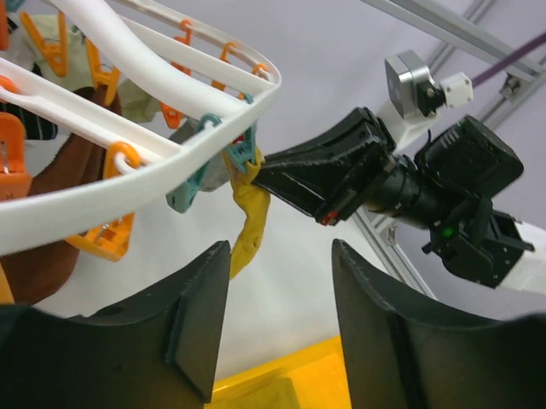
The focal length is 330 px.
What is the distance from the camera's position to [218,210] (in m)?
0.710

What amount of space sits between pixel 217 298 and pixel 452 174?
0.843 ft

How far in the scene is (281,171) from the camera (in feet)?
0.967

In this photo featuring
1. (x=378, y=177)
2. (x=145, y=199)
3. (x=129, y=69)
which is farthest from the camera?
(x=378, y=177)

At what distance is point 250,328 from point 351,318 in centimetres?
49.1

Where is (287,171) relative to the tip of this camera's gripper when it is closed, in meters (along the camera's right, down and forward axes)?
(0.008, -0.049, 0.145)

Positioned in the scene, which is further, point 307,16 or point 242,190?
point 307,16

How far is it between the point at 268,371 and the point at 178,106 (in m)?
0.418

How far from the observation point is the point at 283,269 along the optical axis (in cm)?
68.2

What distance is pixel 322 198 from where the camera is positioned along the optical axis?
30.4cm

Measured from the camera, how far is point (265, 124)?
848mm

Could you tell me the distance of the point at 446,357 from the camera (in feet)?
0.161

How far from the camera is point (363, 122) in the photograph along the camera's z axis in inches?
11.31

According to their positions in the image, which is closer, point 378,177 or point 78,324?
point 78,324

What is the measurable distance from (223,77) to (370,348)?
0.755ft

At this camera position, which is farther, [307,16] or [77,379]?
[307,16]

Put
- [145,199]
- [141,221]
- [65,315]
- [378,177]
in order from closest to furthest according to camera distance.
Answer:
[145,199] < [378,177] < [65,315] < [141,221]

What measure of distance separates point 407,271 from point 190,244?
0.534m

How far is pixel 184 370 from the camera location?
0.259ft

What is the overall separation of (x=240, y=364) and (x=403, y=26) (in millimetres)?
797

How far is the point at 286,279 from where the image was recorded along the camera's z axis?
667 mm

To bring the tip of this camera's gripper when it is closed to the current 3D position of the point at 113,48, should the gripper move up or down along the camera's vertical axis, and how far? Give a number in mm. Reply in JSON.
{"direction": "up", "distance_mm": 103}

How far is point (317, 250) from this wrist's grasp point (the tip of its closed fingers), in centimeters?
63.5

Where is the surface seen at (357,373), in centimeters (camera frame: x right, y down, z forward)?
(2.4, 5.0, 9.7)

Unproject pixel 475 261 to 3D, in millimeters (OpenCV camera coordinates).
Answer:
(187, 53, 312)

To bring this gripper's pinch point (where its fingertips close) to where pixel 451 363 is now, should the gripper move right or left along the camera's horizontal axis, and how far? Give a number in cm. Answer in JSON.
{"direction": "right", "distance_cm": 2.5}

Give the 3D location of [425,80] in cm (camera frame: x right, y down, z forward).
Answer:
(10.8, -9.1, 24.2)
